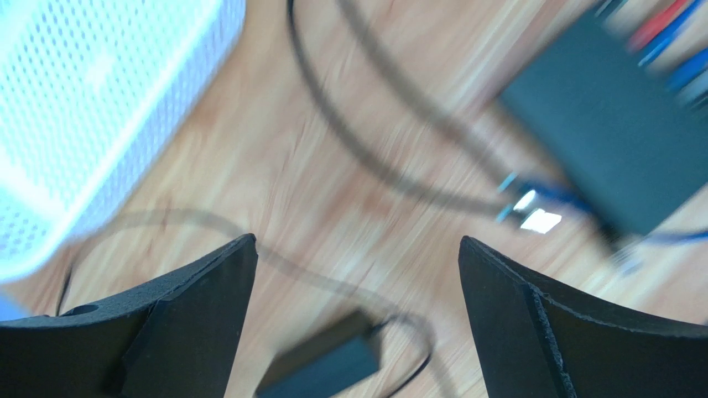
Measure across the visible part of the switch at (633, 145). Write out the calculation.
Real size ≈ 15.1 cm
Edges: (547, 47), (683, 202)
Size in the image = √((683 − 547)² + (202 − 47)²) = 206 px
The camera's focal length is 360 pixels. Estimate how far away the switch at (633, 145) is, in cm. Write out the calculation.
Depth = focal length × real size / size in the image = 360 × 15.1 / 206 = 26.4 cm
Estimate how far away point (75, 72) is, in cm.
33.1
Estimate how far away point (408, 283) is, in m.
0.324
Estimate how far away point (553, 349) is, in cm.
7.7
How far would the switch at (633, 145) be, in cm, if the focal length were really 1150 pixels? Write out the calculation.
Depth = focal length × real size / size in the image = 1150 × 15.1 / 206 = 84.3 cm
